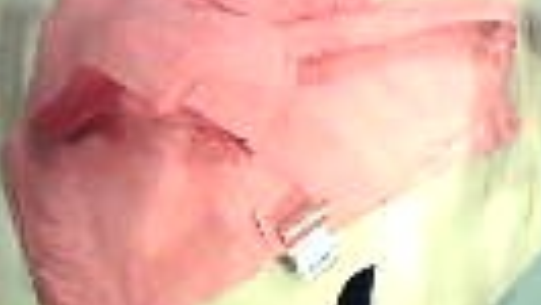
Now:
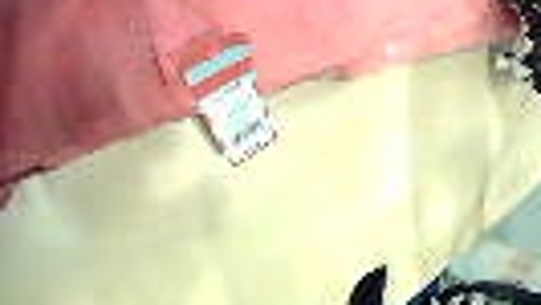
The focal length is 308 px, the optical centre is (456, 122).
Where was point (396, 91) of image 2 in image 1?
[423, 203]
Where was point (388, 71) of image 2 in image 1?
[417, 188]
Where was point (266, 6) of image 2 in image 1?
[332, 160]
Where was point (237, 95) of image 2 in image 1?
[316, 238]
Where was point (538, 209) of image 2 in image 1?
[538, 275]
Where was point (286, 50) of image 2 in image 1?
[347, 193]
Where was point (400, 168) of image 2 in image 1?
[424, 265]
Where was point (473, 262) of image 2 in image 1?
out of view
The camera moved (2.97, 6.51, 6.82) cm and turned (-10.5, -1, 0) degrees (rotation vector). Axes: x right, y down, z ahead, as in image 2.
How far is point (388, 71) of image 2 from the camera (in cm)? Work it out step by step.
In image 1: (417, 188)
Lens distortion: small
With the camera's turn undone = (417, 188) rotated by (10.5, 1, 0) degrees = (423, 131)
Parallax in y = 131 - 71 = 60 px
Pixels from centre = 131 - 122 = 9 px
Depth = (focal length * move down - pixels from centre * move ahead) / parallax = (308 * 6.51 - 9 * 6.82) / 60 = (2005.08 - 61.38) / 60 = 1943.7 / 60 = 32.4 cm
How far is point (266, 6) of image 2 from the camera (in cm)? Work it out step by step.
In image 1: (332, 160)
Lens distortion: too large to triangulate
Depth by eye ~ 18.0 cm
